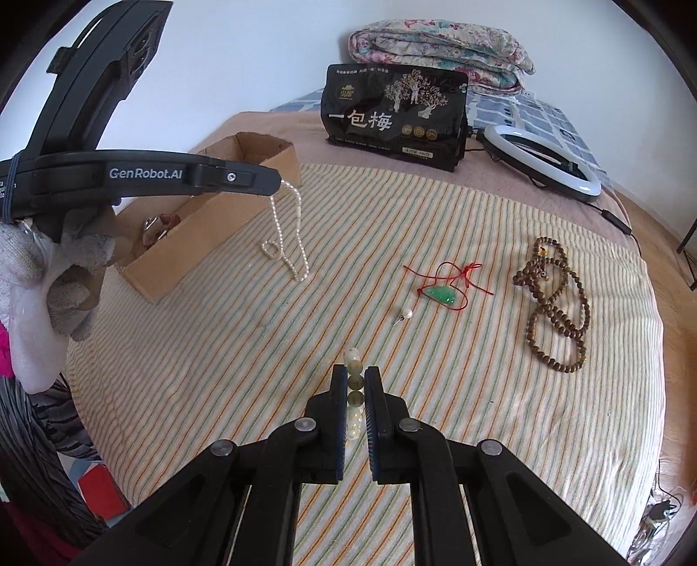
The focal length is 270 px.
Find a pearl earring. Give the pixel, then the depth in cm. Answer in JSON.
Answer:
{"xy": [404, 314], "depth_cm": 21.1}

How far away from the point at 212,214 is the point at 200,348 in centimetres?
14.1

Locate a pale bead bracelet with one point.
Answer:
[354,379]

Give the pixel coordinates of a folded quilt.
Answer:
(440, 47)

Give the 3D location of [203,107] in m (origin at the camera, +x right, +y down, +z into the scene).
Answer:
(-0.384, -0.511, 0.482)

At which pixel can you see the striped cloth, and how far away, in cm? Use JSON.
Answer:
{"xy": [435, 392], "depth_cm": 18.0}

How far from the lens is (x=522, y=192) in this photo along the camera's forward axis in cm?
30.5

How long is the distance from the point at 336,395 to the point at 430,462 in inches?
1.74

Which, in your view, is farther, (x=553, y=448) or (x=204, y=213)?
(x=204, y=213)

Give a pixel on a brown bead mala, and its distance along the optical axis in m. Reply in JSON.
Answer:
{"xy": [553, 300], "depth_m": 0.202}

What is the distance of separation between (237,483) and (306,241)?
9.42 inches

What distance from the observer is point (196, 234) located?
245mm

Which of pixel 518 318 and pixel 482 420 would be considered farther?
pixel 518 318

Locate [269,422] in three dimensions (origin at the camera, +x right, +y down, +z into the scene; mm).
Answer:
(-60, 88, 177)

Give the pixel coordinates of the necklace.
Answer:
[287, 235]

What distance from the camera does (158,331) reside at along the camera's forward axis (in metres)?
0.23

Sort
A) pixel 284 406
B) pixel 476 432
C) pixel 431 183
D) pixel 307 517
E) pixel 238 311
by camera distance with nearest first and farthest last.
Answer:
pixel 307 517
pixel 476 432
pixel 284 406
pixel 238 311
pixel 431 183

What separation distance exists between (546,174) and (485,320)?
0.938ft

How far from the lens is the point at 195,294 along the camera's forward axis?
24.7 centimetres

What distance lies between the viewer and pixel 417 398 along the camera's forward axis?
17.9cm

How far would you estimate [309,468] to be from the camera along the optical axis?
65mm

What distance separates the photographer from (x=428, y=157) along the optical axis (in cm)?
33.6

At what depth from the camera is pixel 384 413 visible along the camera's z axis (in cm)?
8.6
